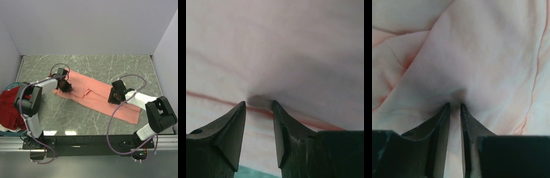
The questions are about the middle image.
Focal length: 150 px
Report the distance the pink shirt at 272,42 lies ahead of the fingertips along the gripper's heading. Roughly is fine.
3 cm

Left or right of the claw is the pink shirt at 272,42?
Right

